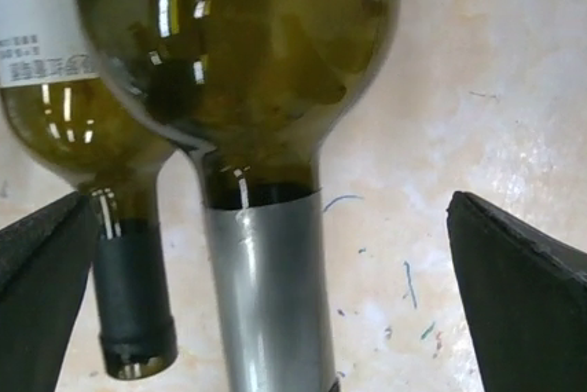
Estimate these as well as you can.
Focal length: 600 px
Operator: Is the white-labelled bottle at (x=48, y=51) out of reach for the gripper fingertips if they can only go 20 centimetres in a straight line? Answer in JSON.
Robot: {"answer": false}
Operator: Judging by depth from the camera, is the white-labelled bottle at (x=48, y=51) farther or closer than the wine bottle at (x=241, y=51)? Answer in JSON.
Robot: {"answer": "farther"}
Operator: Moving the white-labelled bottle at (x=48, y=51) horizontally to reach the wine bottle at (x=241, y=51): right or left? Answer in JSON.
Robot: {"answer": "right"}
